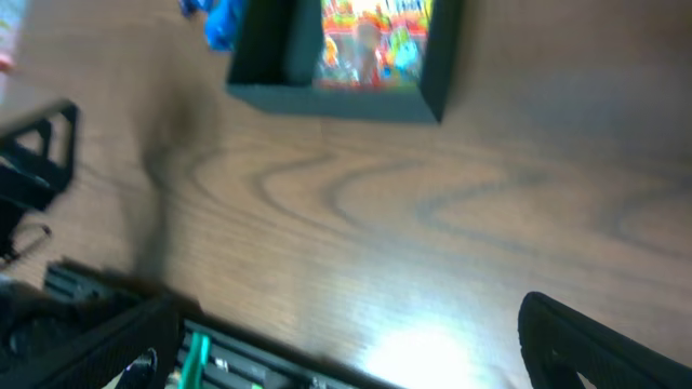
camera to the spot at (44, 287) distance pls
52.1 cm
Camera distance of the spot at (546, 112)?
28.8 cm
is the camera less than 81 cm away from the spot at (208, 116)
yes
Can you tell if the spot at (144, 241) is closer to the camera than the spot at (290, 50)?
no
